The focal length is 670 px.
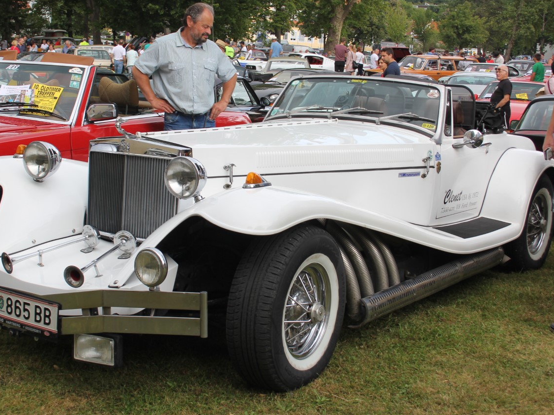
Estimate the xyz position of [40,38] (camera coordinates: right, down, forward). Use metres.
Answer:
(-12.29, -8.79, 34.47)

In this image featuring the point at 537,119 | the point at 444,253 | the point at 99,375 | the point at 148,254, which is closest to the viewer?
the point at 148,254

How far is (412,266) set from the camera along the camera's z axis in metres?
4.62

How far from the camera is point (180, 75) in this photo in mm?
5533

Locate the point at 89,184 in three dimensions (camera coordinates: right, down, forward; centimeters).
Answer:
(-111, -13, 396)

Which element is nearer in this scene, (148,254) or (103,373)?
(148,254)

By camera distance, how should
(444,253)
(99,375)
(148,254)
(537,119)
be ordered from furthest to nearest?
(537,119) > (444,253) > (99,375) > (148,254)

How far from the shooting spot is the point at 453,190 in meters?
5.18

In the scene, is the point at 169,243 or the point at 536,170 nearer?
the point at 169,243

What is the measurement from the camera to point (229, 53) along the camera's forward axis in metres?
23.3

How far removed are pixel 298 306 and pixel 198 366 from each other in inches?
28.4

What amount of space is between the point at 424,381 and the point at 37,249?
224cm

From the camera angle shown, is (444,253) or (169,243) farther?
(444,253)

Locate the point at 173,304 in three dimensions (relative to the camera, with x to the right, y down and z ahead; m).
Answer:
(-0.47, 0.44, 3.09)

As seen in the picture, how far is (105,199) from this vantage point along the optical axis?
12.6 feet

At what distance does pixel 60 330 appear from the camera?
320 cm

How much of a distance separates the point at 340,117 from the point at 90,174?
6.75 feet

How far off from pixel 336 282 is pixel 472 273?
1.66m

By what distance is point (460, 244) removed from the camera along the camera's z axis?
4642 millimetres

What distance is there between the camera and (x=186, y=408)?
10.8 feet

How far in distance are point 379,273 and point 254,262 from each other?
1149 mm

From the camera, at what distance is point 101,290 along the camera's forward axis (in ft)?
10.2

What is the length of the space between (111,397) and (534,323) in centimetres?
285
